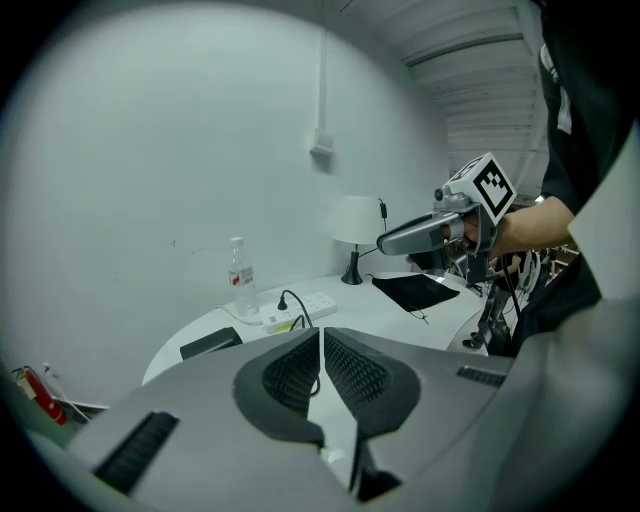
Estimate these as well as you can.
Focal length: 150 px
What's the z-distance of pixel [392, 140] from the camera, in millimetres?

About 726 millimetres.

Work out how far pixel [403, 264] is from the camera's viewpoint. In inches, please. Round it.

42 inches, roughly.

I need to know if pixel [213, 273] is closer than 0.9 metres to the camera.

Yes.

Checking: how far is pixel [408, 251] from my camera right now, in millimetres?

It's roughly 146 millimetres from the lens.

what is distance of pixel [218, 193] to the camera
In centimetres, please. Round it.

The camera is 40 centimetres from pixel [218, 193].

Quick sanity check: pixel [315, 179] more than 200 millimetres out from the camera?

Yes.

